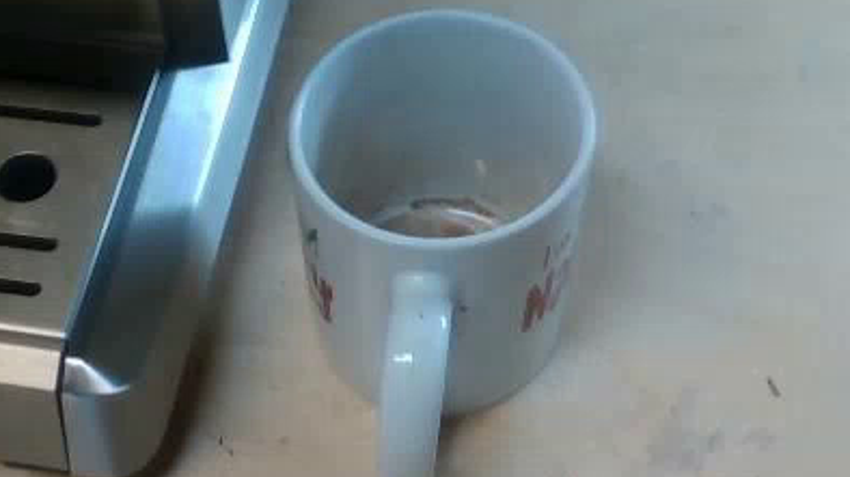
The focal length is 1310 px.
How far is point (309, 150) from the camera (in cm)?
36.3
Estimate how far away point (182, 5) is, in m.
0.411
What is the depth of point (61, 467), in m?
0.399
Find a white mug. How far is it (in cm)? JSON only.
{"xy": [443, 139], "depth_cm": 40.5}
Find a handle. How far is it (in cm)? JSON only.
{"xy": [419, 329], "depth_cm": 33.8}
